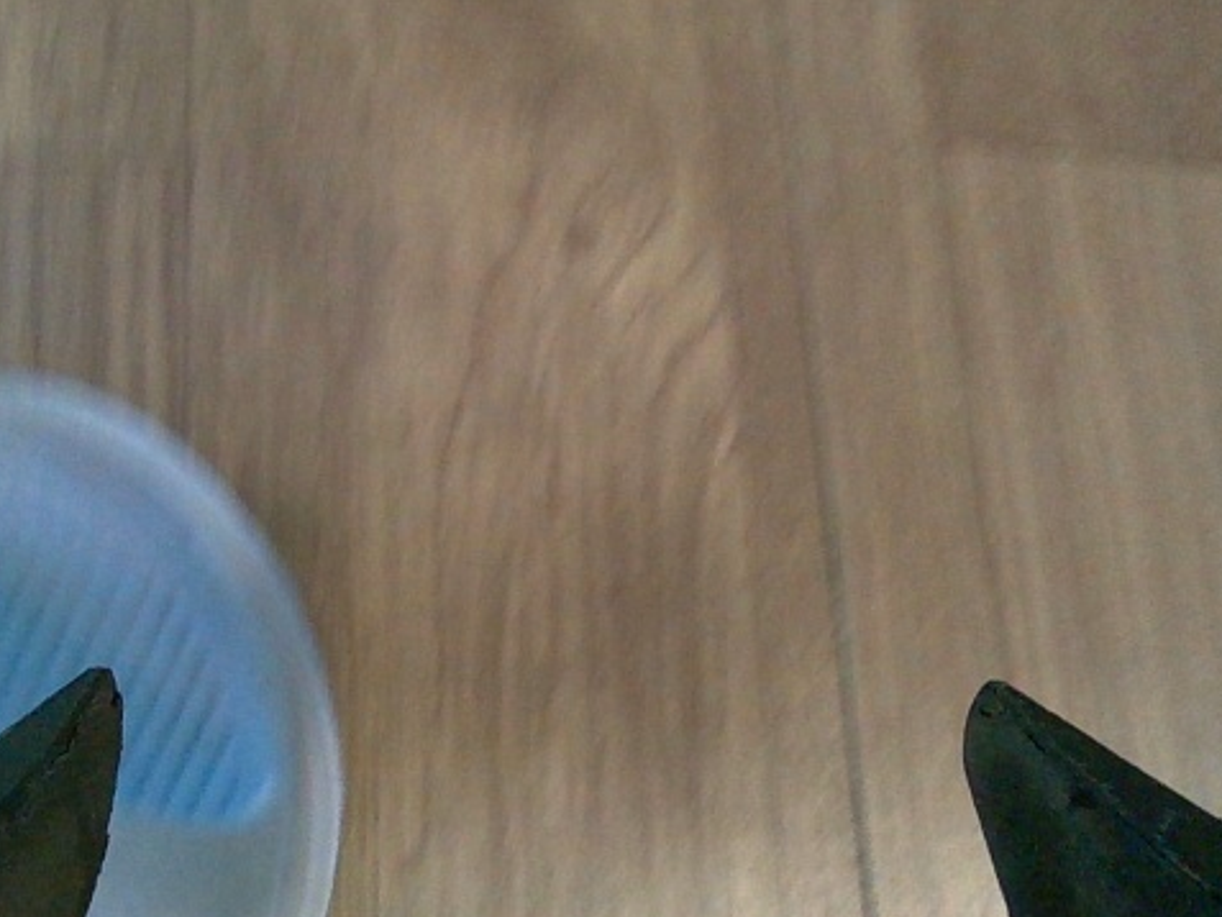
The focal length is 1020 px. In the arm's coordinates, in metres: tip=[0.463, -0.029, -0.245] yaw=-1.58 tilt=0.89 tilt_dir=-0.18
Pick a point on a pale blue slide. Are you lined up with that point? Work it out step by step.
Pale blue slide: at (3, 536)
Going straight down, the gripper lands at: (387, 772)
Error right in the picture ≈ -0.074 m
Error up in the picture ≈ 0.039 m
Picture right, in the arm's axes = (cos(yaw), sin(yaw)) = (cos(-1.58), sin(-1.58)) = (-0.009, -1.000)
Picture up, in the arm's axes = (-sin(yaw), cos(yaw)) = (1.000, -0.009)
Move = error right × picture right + error up × picture up = -0.074 × (-0.009, -1.000) + 0.039 × (1.000, -0.009) = (0.040, 0.074) m
Target = tip + move = (0.463, -0.029) + (0.040, 0.074) = (0.503, 0.045) m
Distance to move = √(0.040² + 0.074²) = 0.084 m
Lined up (within 0.02 m)? 0.084 ≥ 0.02, so no
